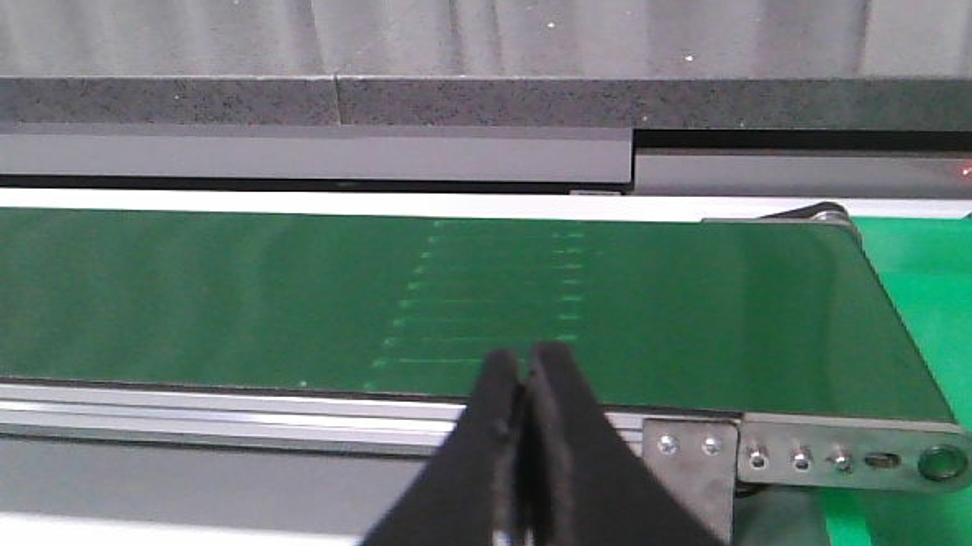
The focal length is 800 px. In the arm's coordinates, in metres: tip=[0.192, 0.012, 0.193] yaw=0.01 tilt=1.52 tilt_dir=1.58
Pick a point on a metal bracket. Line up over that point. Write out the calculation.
Metal bracket: at (690, 455)
Going straight down, the gripper lands: below the picture
Gap right in the picture ≈ 0.053 m
Gap up in the picture ≈ 0.140 m
Picture right, in the arm's axes = (cos(yaw), sin(yaw)) = (cos(0.01), sin(0.01)) = (1.000, 0.010)
Picture up, in the arm's axes = (-sin(yaw), cos(yaw)) = (-0.010, 1.000)
Move = gap right × picture right + gap up × picture up = 0.053 × (1.000, 0.010) + 0.140 × (-0.010, 1.000) = (0.052, 0.141) m
New position = tip + move = (0.192, 0.012) + (0.052, 0.141) = (0.244, 0.153) m
Distance to move = √(0.052² + 0.141²) = 0.150 m
Lined up already (within 0.02 m)? 0.150 ≥ 0.02, so no
